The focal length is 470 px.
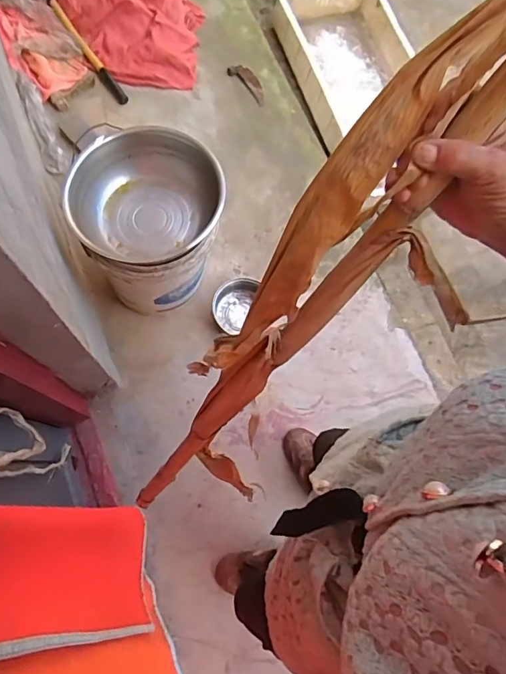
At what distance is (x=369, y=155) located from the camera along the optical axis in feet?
1.170

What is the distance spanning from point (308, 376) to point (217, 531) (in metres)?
0.456

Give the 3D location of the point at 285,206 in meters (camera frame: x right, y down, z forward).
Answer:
(0.082, -0.398, 1.418)

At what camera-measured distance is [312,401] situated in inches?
50.10

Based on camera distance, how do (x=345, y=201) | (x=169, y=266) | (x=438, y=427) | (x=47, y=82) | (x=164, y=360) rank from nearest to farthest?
(x=438, y=427)
(x=345, y=201)
(x=169, y=266)
(x=164, y=360)
(x=47, y=82)

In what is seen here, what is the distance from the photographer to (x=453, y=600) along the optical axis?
21.9cm

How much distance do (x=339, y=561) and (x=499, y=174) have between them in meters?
0.340

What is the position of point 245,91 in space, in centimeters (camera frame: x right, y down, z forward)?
(-3.8, -78.5, 148.0)

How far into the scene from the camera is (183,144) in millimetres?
988

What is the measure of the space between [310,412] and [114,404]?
52.1cm

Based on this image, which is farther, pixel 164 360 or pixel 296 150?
pixel 296 150

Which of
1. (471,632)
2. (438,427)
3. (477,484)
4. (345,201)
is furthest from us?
(345,201)

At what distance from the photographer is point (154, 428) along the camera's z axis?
1203mm

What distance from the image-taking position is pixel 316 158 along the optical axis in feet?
4.730

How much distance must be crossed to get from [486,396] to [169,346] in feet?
3.344

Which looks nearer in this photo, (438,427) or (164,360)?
(438,427)

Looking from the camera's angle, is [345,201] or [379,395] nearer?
[345,201]

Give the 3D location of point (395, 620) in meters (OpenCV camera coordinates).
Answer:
(0.071, 0.147, 0.251)

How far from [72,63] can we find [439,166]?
1.476 meters

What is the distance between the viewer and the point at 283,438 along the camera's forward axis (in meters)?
1.237

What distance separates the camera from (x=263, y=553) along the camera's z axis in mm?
1111

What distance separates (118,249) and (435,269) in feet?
2.443

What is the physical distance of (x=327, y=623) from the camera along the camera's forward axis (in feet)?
1.376
